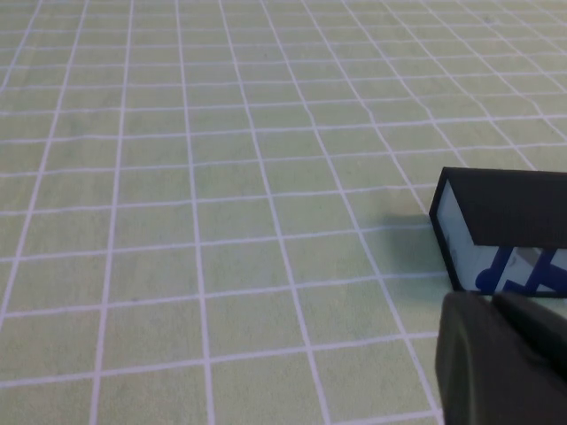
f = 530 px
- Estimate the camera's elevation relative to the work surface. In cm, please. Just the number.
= 21.4
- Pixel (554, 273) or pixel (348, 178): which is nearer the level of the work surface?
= pixel (348, 178)
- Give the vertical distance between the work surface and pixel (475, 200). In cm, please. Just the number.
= 4.0
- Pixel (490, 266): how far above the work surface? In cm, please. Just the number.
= 2.4
